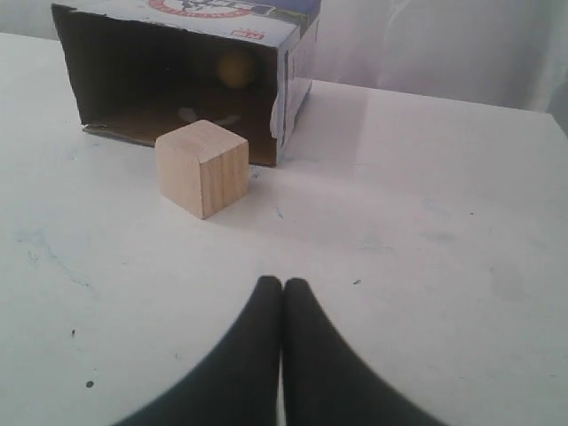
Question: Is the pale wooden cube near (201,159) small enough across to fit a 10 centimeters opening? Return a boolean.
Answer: True

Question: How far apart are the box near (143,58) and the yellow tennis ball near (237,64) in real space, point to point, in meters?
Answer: About 0.126 meters.

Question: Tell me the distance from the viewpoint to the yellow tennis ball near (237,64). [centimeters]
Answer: About 61.8 centimeters.

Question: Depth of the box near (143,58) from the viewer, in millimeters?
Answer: About 576 millimeters.

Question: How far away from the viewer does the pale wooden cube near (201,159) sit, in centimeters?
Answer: About 36.8 centimeters.

